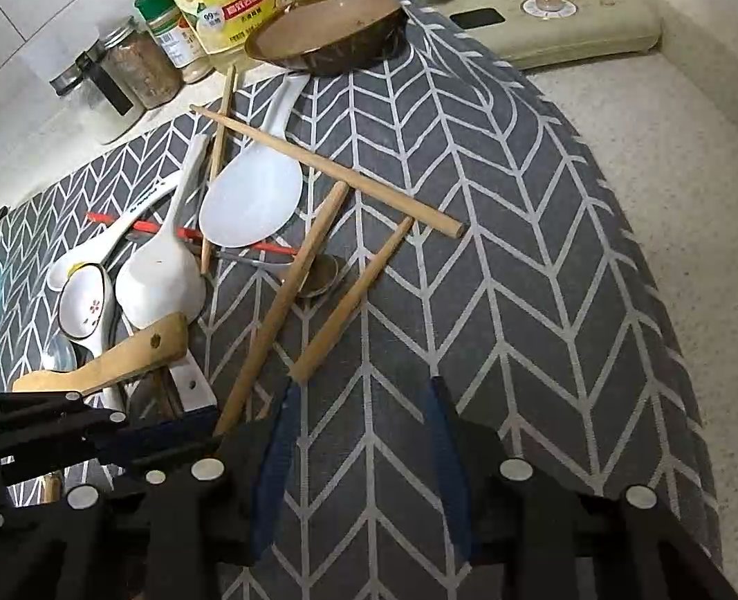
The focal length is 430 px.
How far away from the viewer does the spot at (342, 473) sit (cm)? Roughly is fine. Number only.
15
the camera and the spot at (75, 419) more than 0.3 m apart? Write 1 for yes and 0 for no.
0
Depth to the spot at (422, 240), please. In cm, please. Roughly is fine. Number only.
20
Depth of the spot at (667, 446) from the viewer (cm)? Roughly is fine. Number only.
12
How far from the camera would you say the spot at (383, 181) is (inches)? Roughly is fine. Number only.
9
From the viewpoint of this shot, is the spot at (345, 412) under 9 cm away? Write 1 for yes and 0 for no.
0
